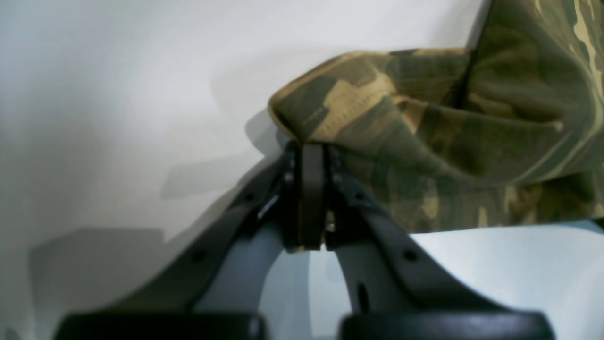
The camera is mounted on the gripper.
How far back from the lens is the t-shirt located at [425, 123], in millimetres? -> roughly 129 millimetres
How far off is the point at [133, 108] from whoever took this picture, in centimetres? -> roughly 10.8 centimetres
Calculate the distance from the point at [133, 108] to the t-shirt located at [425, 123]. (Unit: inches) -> roughly 5.3 inches
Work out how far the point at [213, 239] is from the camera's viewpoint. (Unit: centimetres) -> roughly 6.7 centimetres
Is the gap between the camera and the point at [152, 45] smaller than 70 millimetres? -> no
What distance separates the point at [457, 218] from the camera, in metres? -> roughly 0.131 metres
